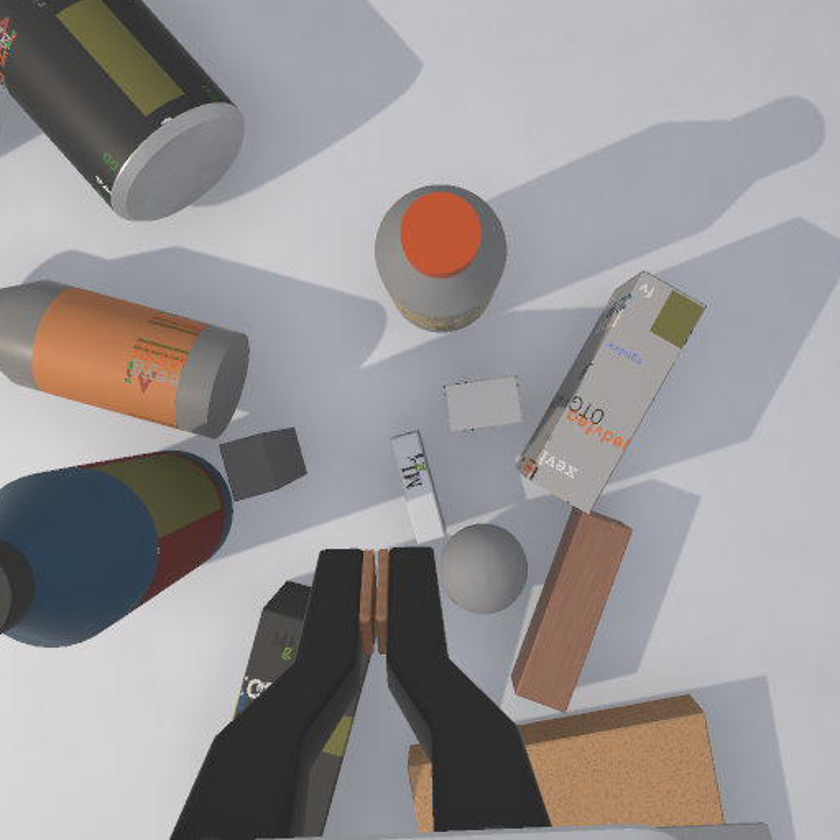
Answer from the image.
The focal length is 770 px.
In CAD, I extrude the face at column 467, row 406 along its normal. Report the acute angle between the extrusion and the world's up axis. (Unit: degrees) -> 0
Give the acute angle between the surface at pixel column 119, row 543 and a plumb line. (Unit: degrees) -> 28
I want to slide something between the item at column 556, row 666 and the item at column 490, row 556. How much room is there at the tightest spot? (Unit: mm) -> 13
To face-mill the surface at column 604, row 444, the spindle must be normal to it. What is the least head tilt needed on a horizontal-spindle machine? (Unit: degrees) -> 90
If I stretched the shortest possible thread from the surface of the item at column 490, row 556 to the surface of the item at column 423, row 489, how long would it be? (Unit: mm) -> 3
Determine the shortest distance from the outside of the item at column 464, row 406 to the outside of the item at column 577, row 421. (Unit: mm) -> 14
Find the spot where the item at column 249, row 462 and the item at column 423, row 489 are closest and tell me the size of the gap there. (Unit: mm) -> 47
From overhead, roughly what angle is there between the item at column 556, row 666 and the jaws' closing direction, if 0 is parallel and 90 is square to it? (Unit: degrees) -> 68
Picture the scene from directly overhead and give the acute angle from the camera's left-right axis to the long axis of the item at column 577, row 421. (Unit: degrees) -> 60
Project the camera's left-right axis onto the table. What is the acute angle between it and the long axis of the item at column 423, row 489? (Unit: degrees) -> 75
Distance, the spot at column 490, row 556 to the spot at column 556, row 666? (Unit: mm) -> 65
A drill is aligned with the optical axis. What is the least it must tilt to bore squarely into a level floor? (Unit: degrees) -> 2
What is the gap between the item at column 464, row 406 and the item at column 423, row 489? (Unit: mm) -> 15
